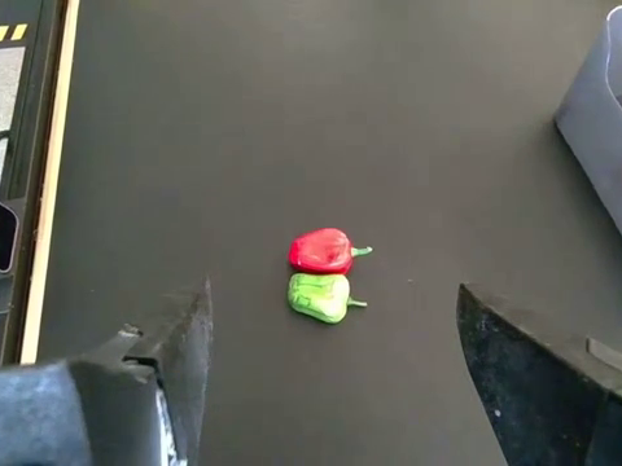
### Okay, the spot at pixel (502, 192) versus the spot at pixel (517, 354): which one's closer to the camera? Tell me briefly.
the spot at pixel (517, 354)

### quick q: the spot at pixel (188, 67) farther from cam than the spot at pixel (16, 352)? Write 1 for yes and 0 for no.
1

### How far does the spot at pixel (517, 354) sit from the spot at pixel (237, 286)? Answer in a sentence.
It comes to 21.1 centimeters.

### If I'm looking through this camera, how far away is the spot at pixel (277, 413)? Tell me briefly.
Maybe 23.5 centimeters.

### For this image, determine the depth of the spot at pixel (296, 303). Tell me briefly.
Close to 25.2 centimeters.

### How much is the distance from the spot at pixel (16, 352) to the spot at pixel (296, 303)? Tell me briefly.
Just about 16.9 centimeters.

